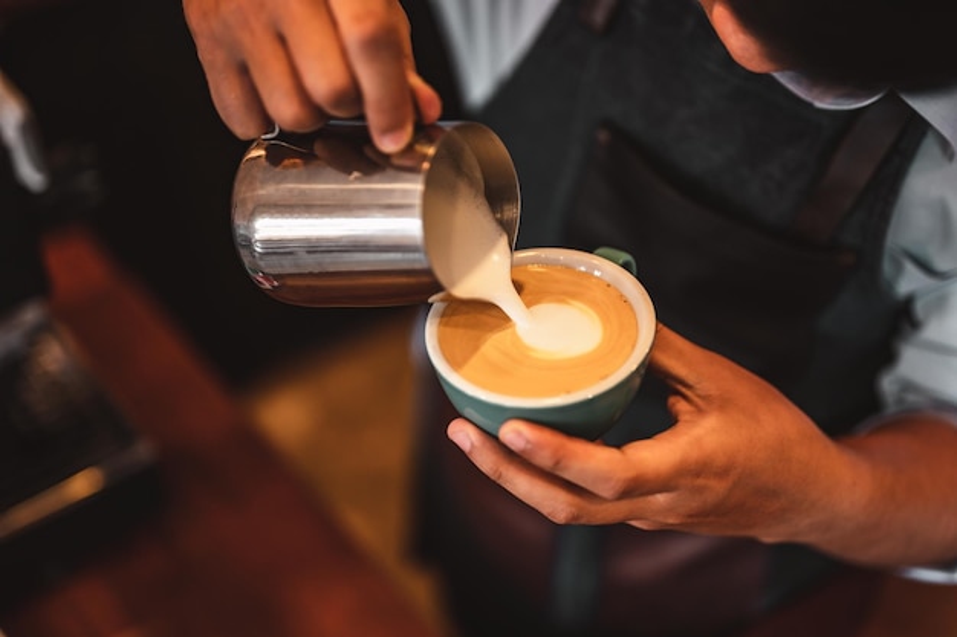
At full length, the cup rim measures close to 9.5 cm.
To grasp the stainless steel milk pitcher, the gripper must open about 7.3 cm.
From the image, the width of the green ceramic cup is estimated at 8.5 cm.
